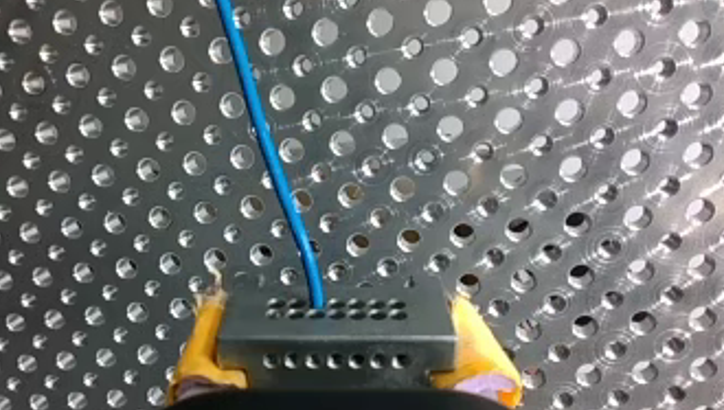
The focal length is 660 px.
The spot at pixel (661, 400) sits 25.4 cm from the camera.
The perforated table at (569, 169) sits 23.9 cm from the camera.
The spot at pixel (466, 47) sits 23.4 cm from the camera.
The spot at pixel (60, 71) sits 25.7 cm from the camera.
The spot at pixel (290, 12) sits 24.1 cm from the camera.
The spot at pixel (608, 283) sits 24.6 cm from the camera.
